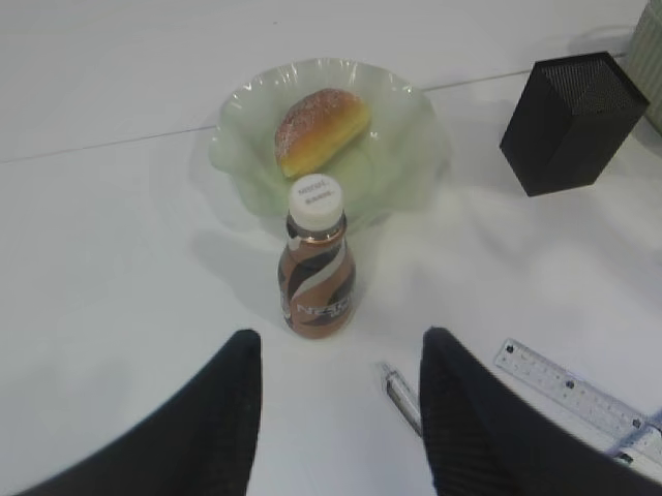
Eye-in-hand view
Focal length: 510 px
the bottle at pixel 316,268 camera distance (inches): 13
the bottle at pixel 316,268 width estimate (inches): 2
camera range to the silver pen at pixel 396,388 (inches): 15
